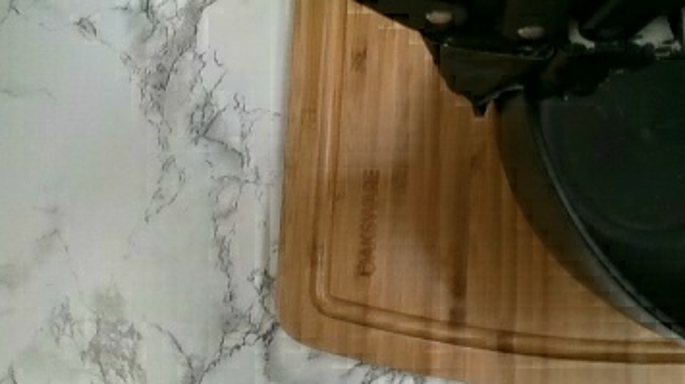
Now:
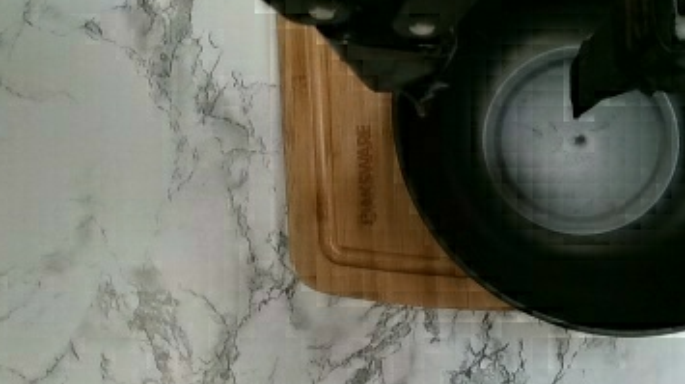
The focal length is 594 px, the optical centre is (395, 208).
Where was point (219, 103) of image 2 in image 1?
[215, 124]
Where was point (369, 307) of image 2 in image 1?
[353, 366]
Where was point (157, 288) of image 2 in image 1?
[119, 318]
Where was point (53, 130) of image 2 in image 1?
[26, 129]
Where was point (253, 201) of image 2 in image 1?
[239, 234]
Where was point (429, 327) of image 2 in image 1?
out of view
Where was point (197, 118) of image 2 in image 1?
[189, 138]
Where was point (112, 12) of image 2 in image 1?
[111, 13]
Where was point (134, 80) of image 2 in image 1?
[125, 87]
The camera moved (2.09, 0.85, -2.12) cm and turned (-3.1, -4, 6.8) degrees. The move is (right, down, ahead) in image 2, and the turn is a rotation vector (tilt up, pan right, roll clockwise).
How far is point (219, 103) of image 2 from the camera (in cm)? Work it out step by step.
Match in image 1: (215, 124)
Lens distortion: small
With the camera's turn undone = (215, 124) rotated by (3.1, 4, -6.8) degrees = (248, 112)
Disparity in x = 248 - 219 = 29 px
Pixels from centre = 248 - 395 = -147 px
Depth = (focal length * move right - pixels from centre * move ahead) / disparity = (594 * 2.09 - (-147) * (-2.12)) / 29 = (1241.46 - 311.64) / 29 = 929.82 / 29 = 32.1 cm
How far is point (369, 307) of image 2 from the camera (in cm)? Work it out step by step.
Match in image 1: (353, 366)
Lens distortion: small
With the camera's turn undone = (353, 366) rotated by (3.1, 4, -6.8) degrees = (412, 333)
Disparity in x = 412 - 369 = 43 px
Pixels from centre = 412 - 395 = 17 px
Depth = (focal length * move right - pixels from centre * move ahead) / disparity = (594 * 2.09 - 17 * (-2.12)) / 43 = (1241.46 - (-36.04)) / 43 = 1277.5 / 43 = 29.7 cm
